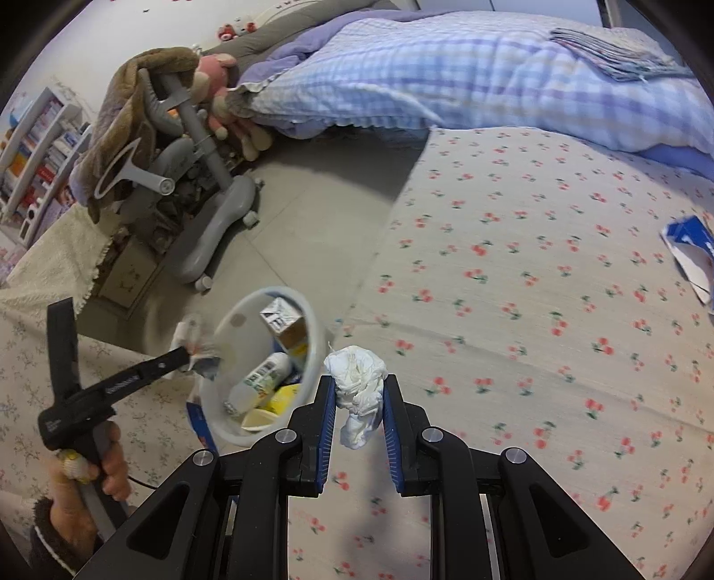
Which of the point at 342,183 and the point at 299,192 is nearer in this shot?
the point at 342,183

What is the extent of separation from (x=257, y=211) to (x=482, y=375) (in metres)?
1.125

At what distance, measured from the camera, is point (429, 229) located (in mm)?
251

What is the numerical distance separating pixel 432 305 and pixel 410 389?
6.7 cm

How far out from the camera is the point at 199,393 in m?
0.289

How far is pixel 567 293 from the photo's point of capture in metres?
0.163

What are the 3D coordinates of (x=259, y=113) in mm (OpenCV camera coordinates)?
(-449, -907, 940)

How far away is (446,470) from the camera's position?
2.41 inches

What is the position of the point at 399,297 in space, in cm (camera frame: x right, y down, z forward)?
(3.4, -1.4, 22.9)

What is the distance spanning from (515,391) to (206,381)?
0.331 metres

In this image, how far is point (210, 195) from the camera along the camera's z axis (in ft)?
4.211

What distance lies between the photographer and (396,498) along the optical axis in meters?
0.153

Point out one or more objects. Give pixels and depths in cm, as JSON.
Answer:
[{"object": "bin", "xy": [223, 330], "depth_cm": 33.1}, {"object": "crumpled white tissue", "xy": [359, 379], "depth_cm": 11.8}, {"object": "cherry-print cloth", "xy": [536, 312], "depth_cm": 16.9}]

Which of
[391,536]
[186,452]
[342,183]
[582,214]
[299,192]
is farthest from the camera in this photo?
[299,192]

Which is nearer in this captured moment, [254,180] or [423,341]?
[423,341]

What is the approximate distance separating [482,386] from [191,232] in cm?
128.3

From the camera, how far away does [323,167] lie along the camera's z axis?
100.1 cm

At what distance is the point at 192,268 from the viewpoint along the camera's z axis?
0.897 meters
